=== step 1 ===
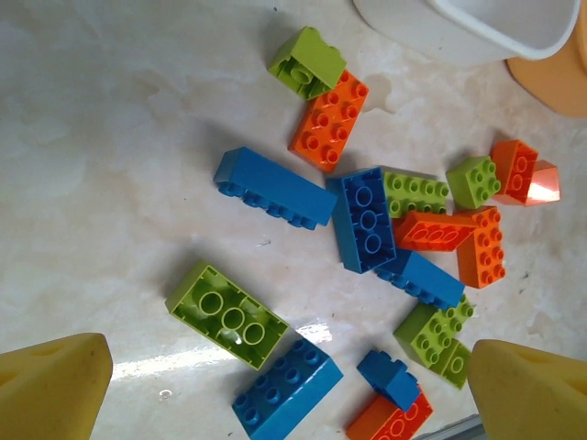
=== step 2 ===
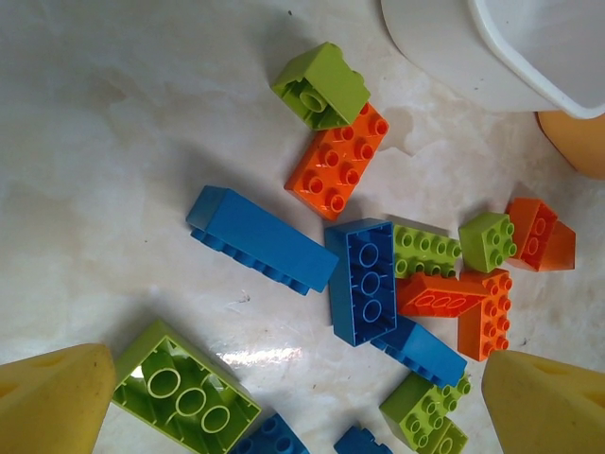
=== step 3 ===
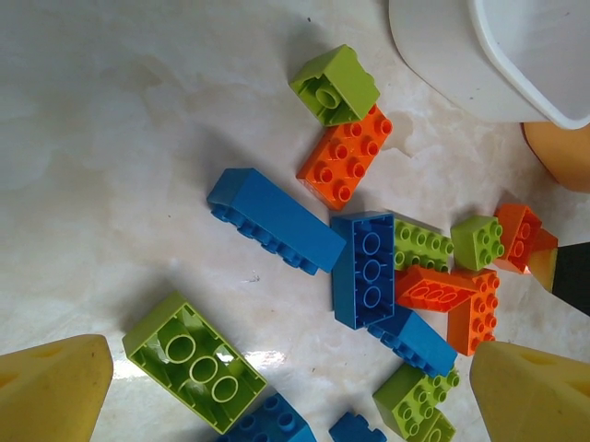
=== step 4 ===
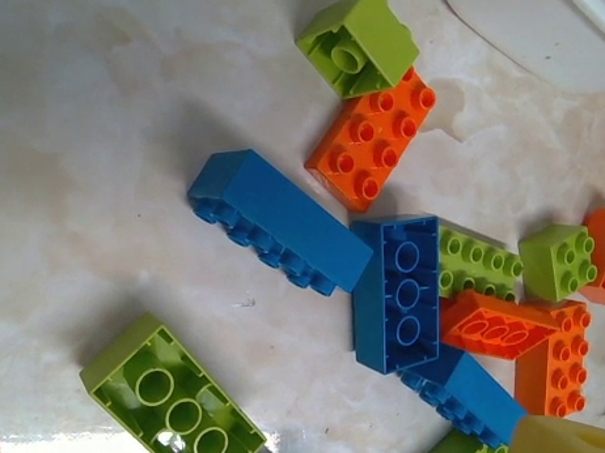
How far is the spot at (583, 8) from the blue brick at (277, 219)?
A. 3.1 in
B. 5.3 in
B.

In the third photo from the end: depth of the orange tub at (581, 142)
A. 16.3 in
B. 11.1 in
B.

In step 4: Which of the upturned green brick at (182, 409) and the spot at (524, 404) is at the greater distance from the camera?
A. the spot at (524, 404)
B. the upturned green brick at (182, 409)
A.

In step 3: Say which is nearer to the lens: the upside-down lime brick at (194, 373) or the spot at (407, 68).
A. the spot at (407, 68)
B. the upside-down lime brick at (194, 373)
B.

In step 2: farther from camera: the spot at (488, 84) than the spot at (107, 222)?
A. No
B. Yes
B.

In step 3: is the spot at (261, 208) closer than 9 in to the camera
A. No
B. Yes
B.

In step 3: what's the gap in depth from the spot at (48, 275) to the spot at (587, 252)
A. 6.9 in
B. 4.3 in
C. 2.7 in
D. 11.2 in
B.

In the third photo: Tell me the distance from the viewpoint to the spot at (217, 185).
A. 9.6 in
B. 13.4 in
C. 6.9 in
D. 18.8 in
C.

